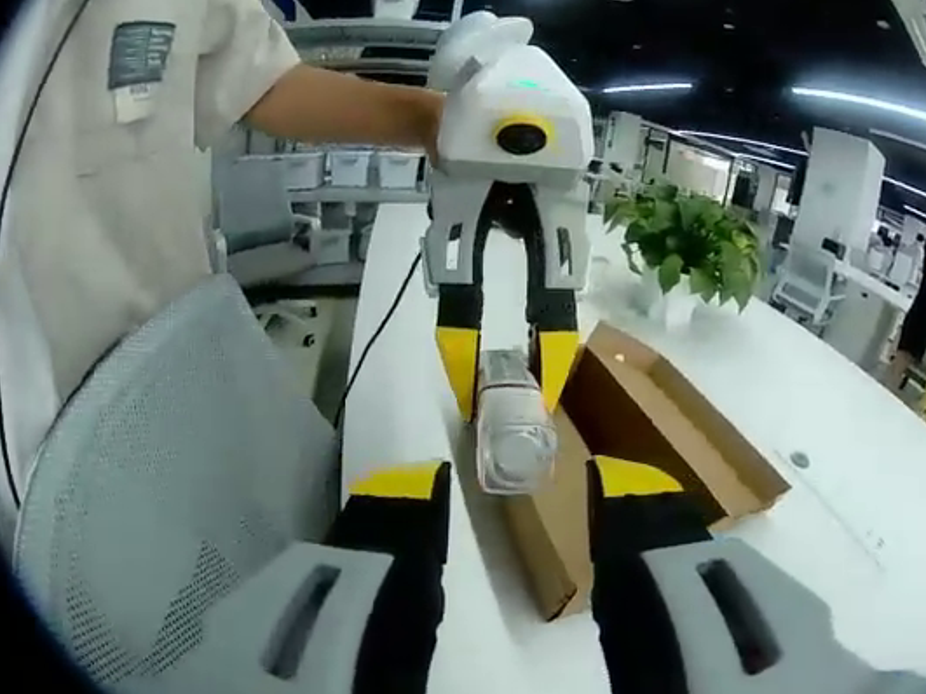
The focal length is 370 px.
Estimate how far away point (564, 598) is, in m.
0.192
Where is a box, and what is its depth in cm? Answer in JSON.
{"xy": [630, 407], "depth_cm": 37.8}
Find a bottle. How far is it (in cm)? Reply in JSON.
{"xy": [518, 442], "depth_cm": 11.4}
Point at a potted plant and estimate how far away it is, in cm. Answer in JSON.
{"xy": [680, 232], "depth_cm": 65.6}
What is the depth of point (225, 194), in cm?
148.7
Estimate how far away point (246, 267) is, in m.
1.503
